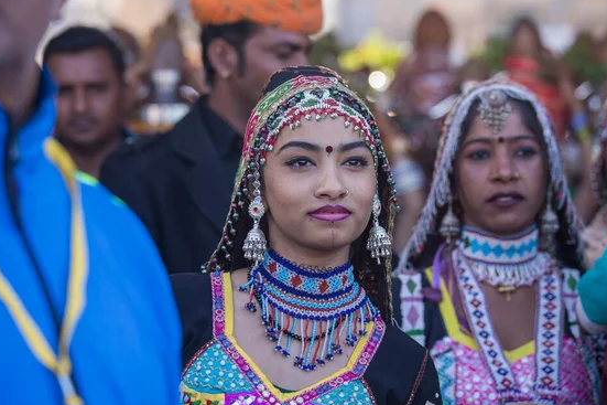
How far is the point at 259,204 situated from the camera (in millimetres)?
2673

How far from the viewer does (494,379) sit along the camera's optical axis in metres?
3.22

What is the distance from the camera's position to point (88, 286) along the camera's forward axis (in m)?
1.41

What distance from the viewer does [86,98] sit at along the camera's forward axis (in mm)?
5125

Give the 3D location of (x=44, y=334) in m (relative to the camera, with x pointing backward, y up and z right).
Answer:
(-1.36, -0.19, -0.37)

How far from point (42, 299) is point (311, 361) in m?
1.31

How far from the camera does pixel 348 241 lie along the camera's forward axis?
2597 mm

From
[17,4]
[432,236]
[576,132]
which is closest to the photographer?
[17,4]

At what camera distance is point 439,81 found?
790 centimetres

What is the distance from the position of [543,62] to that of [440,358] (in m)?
4.71

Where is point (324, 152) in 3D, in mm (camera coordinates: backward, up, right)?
(-2590, 136, 58)

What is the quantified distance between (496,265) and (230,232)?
1152mm

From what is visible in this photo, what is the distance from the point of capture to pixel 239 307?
105 inches

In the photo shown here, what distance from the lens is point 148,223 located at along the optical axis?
3845mm

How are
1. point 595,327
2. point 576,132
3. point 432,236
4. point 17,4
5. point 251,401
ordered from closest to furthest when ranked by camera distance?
point 17,4 → point 251,401 → point 595,327 → point 432,236 → point 576,132

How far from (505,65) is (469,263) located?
14.8ft

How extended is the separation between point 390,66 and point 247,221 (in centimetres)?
801

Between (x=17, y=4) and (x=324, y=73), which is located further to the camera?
(x=324, y=73)

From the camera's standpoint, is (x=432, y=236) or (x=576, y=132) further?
(x=576, y=132)

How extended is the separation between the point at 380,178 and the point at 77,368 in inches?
63.3

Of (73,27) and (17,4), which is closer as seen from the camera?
(17,4)

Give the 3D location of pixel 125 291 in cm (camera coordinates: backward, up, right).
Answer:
(-146, -14, -28)

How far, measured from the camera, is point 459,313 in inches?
134
